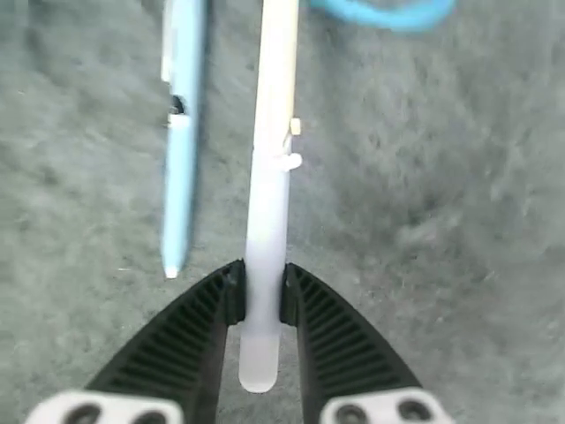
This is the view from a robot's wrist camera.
Prompt: in the picture how much farther away the spot at pixel [183, 204] is than the spot at pixel [214, 300]
In centimetres, please. Digits only.
Response: 7.2

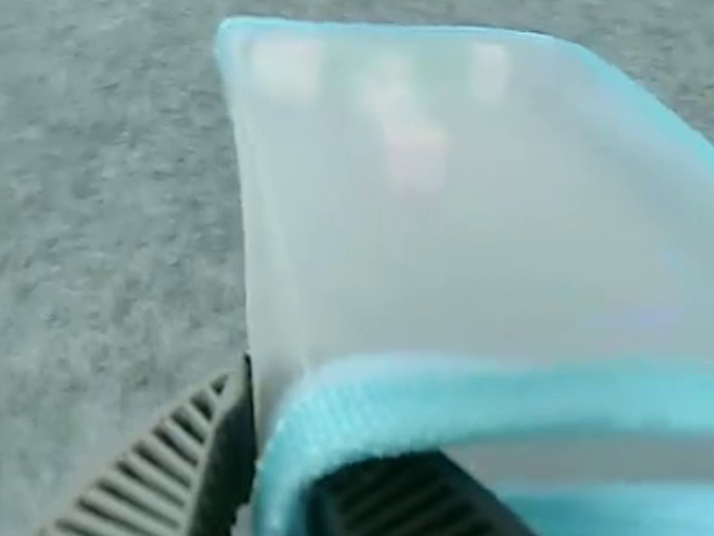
Prompt: in the picture how much farther away the spot at pixel [17, 83] is than the pouch at [497, 241]
In centimetres, please. Digits only.
Response: 6.2

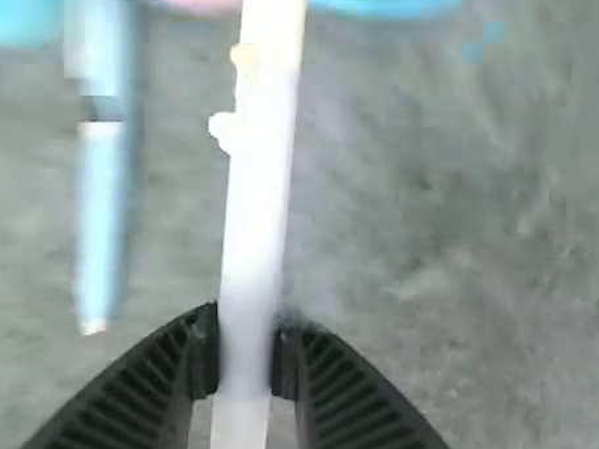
Prompt: in the picture how much farther away the spot at pixel [552, 71] is than the white pen at [263, 153]
In centimetres, please. Digits only.
Response: 9.7

